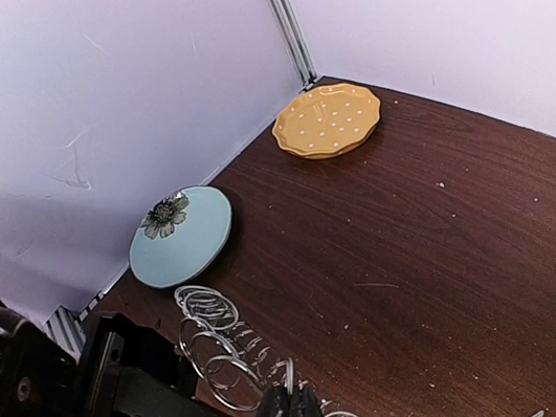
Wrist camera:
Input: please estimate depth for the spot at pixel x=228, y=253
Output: 0.52 m, roughly.
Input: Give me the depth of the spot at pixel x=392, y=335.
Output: It's about 0.37 m away.
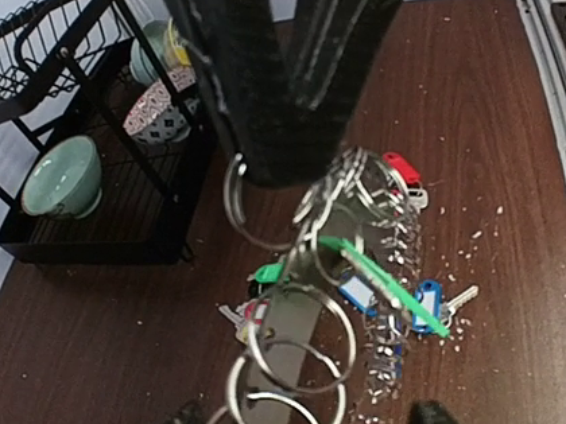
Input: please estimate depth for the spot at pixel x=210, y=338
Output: 0.41 m, roughly.
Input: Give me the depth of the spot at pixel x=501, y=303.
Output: It's about 0.33 m away.
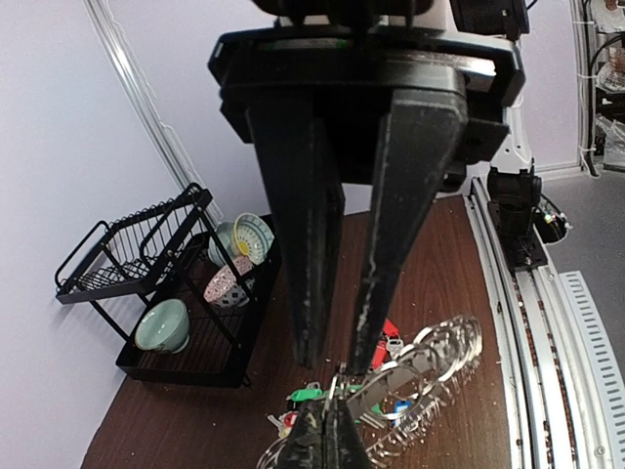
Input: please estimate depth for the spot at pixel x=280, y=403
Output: 0.44 m, roughly.
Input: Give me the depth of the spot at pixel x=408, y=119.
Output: It's about 0.08 m away.
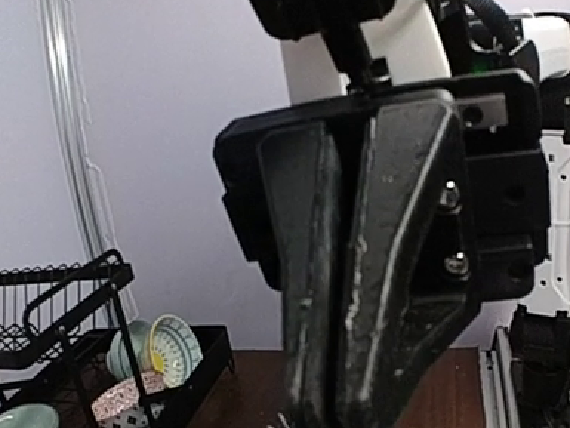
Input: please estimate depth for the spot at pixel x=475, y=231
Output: 0.14 m, roughly.
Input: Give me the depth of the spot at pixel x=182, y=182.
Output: It's about 0.86 m away.
